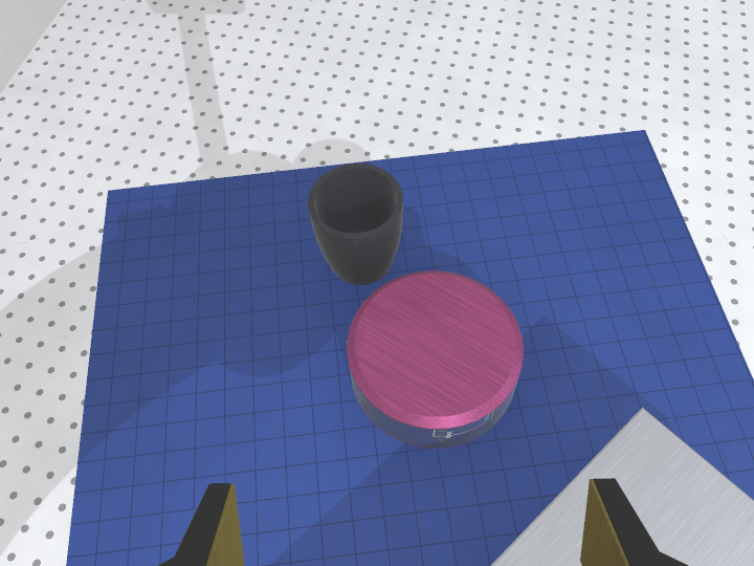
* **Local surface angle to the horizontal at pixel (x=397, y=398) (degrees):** 0
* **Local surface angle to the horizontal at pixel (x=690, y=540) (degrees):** 0
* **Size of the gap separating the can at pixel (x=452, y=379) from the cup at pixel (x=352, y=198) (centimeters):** 1.5
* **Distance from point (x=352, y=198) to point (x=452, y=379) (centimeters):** 12.2
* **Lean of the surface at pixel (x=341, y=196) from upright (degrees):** 4
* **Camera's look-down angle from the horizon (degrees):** 58
